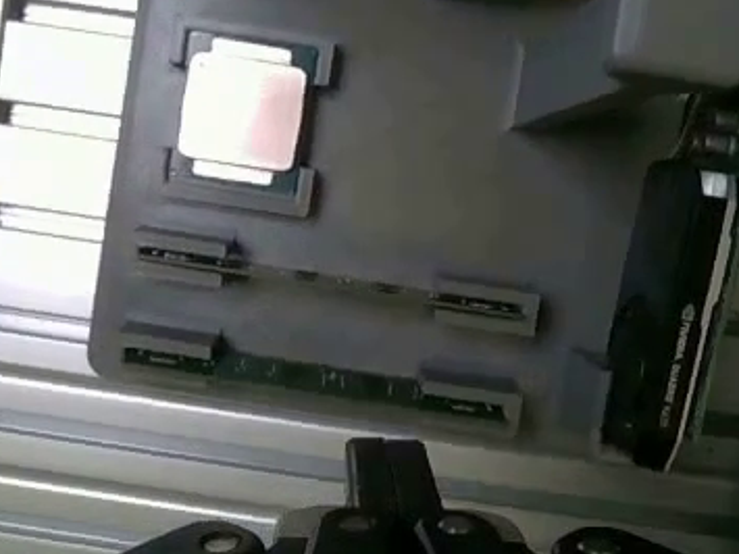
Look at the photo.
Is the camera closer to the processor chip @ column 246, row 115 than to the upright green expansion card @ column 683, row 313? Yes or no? no
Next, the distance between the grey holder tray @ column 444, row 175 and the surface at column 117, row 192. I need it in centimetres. 12.3 cm
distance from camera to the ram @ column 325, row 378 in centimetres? 31.0 cm
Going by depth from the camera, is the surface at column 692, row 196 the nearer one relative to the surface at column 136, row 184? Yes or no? yes
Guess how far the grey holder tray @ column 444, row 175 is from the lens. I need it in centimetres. 30.5 cm
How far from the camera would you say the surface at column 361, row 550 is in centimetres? 10.5 cm
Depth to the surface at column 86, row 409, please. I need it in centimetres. 32.0 cm
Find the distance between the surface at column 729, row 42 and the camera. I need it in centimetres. 16.6 cm
